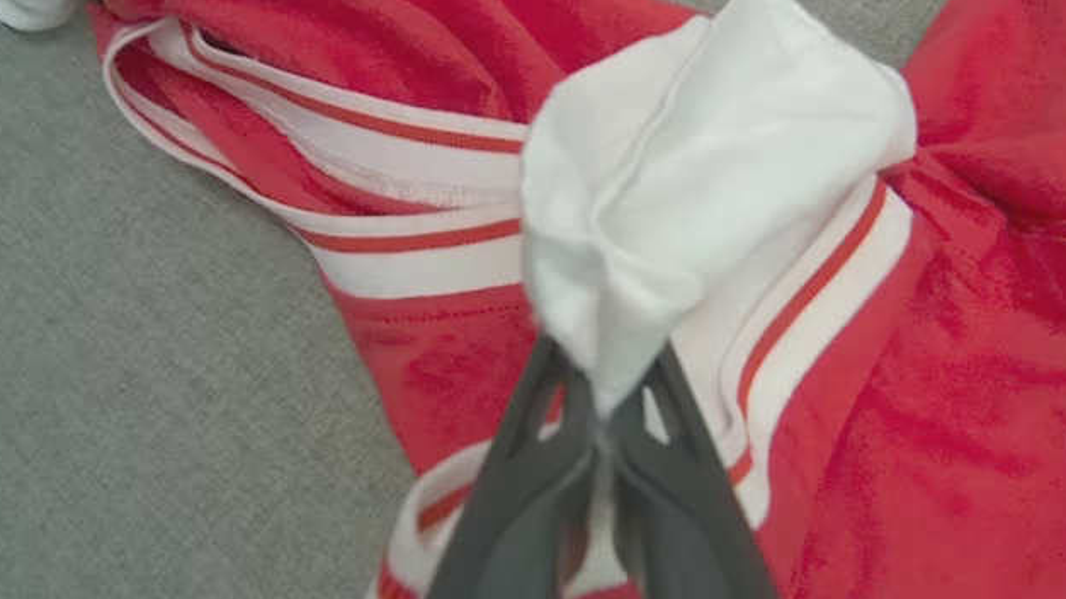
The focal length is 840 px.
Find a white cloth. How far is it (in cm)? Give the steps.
Position in the image: (704, 142)
Endpoints: (609, 58), (759, 254)
Apparent size = √((759 − 609)² + (254 − 58)²) = 247 px
Real size ≈ 3.8 cm
Distance from the camera = focal length × real size ÷ apparent size = 840 × 3.8 ÷ 247 = 12.9 cm
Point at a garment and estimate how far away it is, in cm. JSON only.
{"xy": [1007, 375], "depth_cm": 18.1}
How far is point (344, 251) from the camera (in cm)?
19.4
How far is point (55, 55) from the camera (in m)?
0.247
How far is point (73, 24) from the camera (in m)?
0.251
